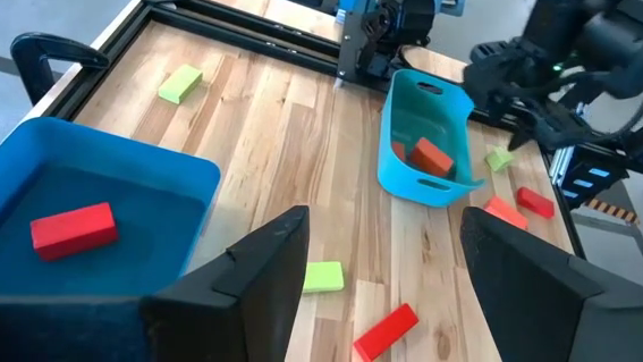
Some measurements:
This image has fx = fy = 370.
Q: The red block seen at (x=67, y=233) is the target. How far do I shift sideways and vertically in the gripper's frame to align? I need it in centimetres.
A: left by 27.3, down by 11.7
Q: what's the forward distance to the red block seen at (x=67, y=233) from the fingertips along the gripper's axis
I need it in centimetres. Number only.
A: 18.8
